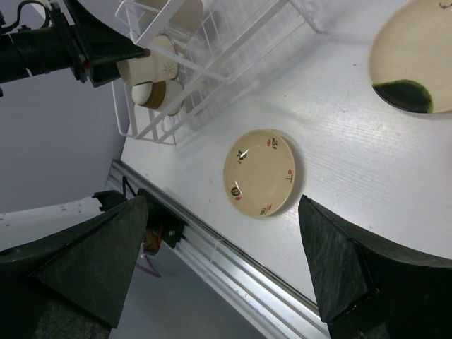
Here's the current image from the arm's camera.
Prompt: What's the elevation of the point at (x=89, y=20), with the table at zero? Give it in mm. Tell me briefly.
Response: Its height is 266 millimeters.

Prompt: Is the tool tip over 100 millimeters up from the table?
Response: Yep.

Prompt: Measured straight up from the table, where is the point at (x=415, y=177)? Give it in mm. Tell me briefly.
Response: Its height is 0 millimeters.

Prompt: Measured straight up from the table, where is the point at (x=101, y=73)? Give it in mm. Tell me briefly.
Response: It's 220 millimeters up.

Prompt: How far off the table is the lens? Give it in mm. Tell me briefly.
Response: The camera is at 402 millimeters.

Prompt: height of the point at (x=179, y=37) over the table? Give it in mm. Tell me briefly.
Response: It's 80 millimeters up.

